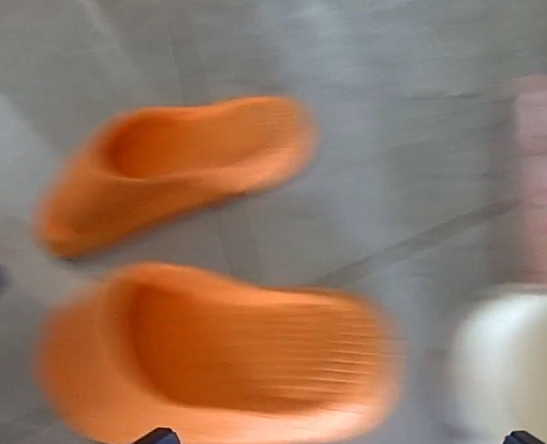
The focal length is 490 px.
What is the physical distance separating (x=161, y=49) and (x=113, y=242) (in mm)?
270

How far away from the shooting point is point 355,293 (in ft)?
0.998

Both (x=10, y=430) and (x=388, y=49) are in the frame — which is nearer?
(x=10, y=430)

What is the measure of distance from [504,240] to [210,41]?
0.385m

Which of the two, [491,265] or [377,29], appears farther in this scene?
[377,29]

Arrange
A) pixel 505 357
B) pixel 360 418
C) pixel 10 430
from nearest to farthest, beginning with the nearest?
pixel 505 357
pixel 360 418
pixel 10 430

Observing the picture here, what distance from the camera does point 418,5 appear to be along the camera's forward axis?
454 mm

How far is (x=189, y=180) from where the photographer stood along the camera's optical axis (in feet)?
1.233

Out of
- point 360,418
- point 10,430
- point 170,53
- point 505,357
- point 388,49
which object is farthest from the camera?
point 170,53

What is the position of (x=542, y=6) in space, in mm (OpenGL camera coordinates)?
(246, 222, -405)

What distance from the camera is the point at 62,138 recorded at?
1.746 feet

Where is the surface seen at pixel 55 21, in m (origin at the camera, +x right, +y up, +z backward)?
(-0.392, 0.368, -0.788)

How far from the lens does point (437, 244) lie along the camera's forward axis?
0.995ft

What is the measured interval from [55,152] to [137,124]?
0.552 feet

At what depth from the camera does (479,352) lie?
0.674 feet

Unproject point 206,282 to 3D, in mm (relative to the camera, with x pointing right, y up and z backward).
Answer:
(-41, -36, -304)

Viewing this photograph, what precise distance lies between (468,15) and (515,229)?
0.265 meters

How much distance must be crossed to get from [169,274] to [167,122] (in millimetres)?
167

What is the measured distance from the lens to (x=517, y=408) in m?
0.190

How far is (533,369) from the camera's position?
0.648ft

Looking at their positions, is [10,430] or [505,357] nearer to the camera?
[505,357]

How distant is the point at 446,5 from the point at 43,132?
0.465 meters

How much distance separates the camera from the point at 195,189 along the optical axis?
0.381 metres
